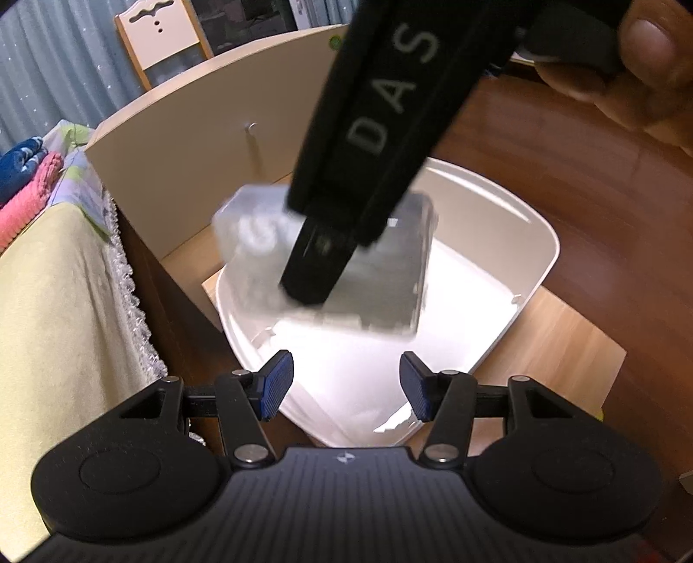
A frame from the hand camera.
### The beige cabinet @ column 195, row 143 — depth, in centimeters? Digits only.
33.5

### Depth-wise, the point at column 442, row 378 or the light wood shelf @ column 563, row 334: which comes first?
point at column 442, row 378

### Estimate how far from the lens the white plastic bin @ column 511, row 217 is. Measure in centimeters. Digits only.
30.6

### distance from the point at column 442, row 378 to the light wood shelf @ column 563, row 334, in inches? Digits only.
11.8

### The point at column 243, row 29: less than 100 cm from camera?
no

